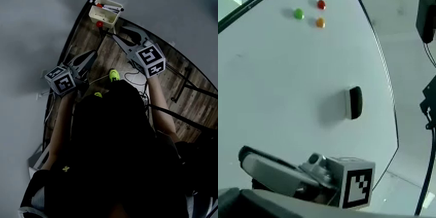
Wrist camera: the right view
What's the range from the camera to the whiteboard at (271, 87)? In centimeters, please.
Close to 34.6 centimeters.
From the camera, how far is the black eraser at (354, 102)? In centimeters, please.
55.3 centimeters or so.
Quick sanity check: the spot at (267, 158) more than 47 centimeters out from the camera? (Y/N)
N
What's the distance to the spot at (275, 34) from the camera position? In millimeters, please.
That's 333 millimeters.
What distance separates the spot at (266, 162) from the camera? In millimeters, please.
Somewhere near 176 millimeters.
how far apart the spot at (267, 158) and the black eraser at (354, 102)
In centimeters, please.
That's roughly 40.6 centimeters.
